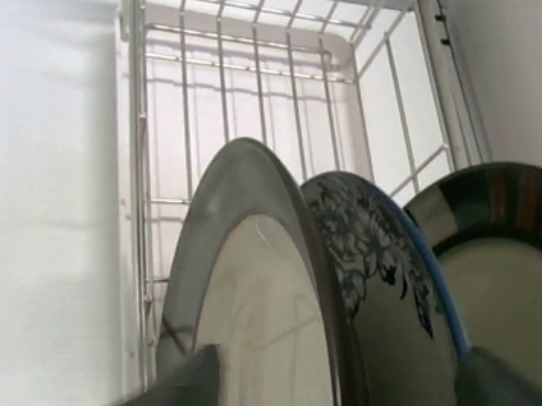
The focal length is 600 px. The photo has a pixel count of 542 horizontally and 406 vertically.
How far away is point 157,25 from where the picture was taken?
18.09 inches

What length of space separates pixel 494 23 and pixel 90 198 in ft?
1.367

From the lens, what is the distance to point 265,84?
481 millimetres

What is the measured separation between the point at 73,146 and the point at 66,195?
3.7 cm

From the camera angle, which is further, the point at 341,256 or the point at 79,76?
the point at 79,76

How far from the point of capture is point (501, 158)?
0.567 metres

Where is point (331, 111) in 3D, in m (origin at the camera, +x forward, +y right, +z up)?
(0.481, 0.048, 0.071)

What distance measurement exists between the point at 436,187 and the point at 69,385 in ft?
0.783

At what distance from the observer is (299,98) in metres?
0.483

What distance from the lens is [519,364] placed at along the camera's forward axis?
0.245 m

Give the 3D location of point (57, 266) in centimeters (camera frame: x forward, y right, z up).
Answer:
(38.6, -13.0, -4.0)

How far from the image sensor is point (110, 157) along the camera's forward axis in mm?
429

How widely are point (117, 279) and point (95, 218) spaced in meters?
0.044

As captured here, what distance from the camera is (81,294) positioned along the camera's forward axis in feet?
1.255

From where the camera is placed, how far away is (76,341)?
0.370 meters

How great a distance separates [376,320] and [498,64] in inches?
17.74

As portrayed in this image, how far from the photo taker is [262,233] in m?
0.223

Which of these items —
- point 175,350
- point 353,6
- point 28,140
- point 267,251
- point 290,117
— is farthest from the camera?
point 353,6

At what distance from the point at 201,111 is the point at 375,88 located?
149 millimetres

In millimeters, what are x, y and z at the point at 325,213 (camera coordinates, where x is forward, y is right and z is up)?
(248, 23, -5)

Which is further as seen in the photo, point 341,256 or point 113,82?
point 113,82

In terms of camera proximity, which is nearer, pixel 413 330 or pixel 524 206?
pixel 413 330

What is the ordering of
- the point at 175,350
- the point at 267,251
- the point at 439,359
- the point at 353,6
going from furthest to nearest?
the point at 353,6, the point at 175,350, the point at 267,251, the point at 439,359
